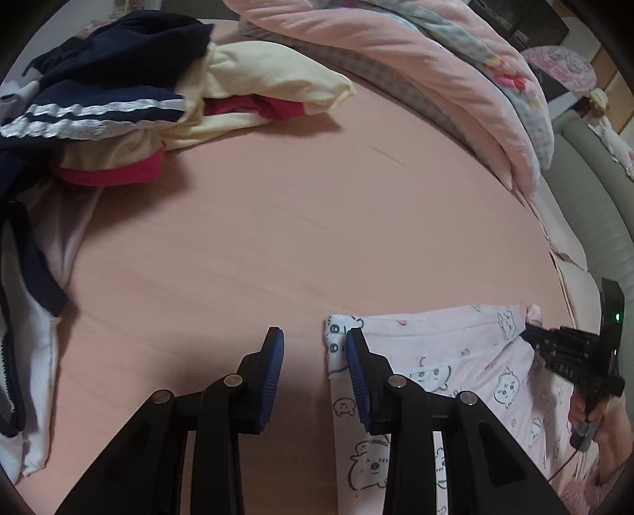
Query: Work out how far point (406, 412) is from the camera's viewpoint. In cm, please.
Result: Depth: 6.2 cm.
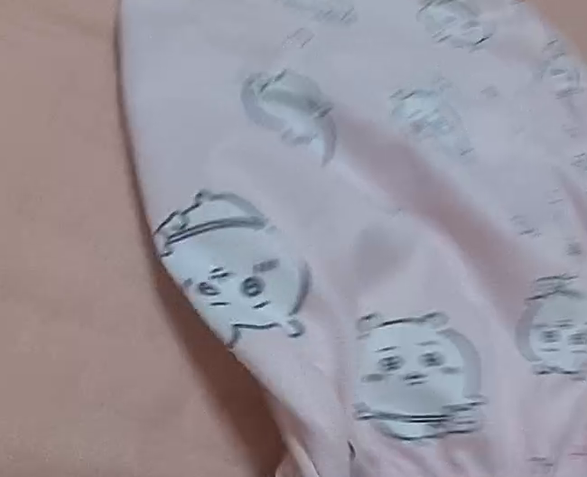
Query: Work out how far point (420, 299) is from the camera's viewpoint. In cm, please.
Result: Depth: 17.7 cm.
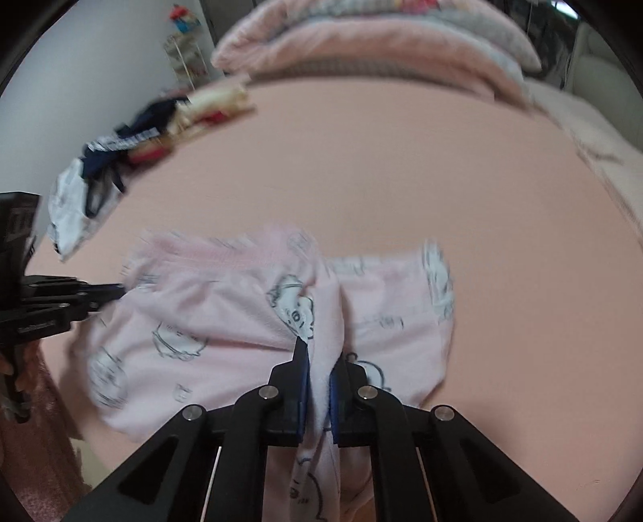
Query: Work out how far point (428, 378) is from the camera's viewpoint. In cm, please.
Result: Depth: 11.5 cm.
